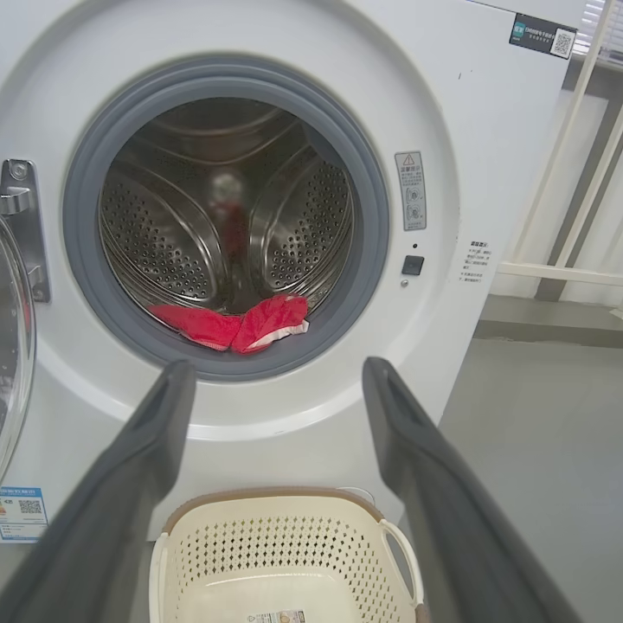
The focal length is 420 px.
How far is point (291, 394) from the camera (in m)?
0.53
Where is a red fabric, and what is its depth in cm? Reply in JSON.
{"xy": [209, 327], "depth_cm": 53.9}
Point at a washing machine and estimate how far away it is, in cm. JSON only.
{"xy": [24, 170], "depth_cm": 38.7}
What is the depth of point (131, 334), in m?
0.47
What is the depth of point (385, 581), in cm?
49.0
